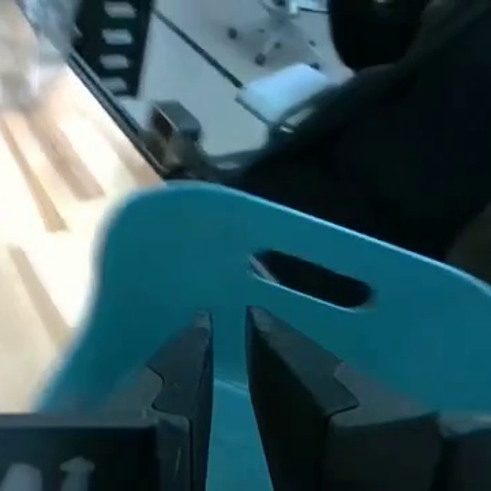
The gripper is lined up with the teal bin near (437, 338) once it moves 106 mm right and 53 mm down.
